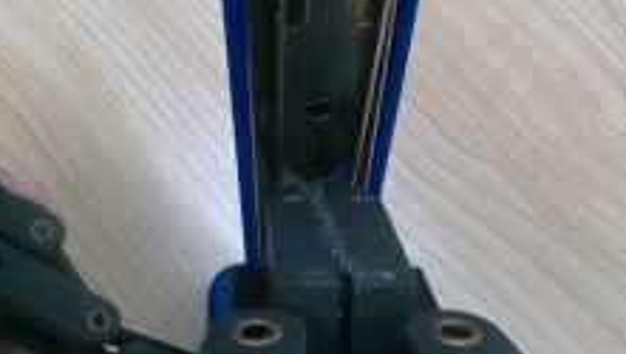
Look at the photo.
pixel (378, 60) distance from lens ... 8.9 centimeters
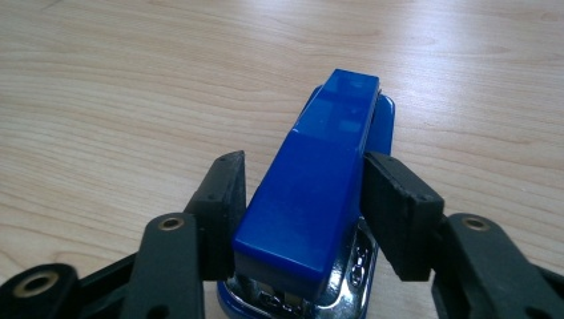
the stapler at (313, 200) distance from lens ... 6.5 centimeters
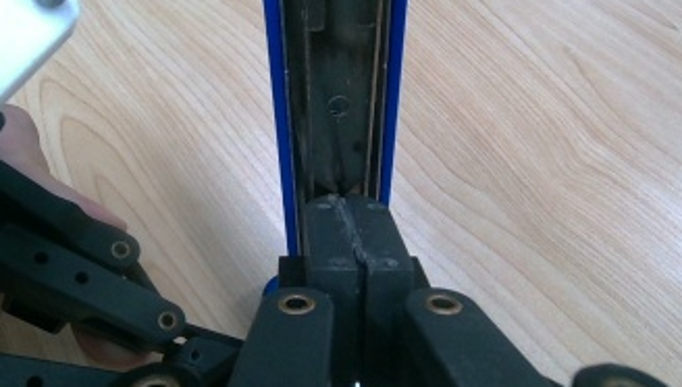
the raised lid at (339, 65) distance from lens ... 9.0 centimeters
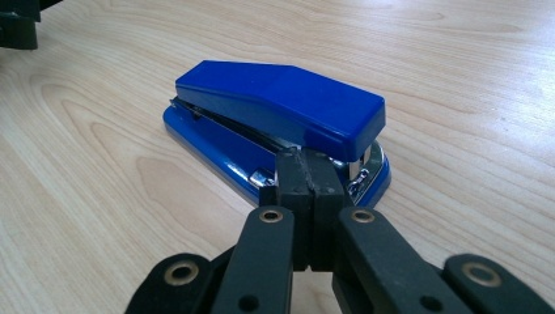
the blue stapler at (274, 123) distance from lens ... 9.7 centimeters
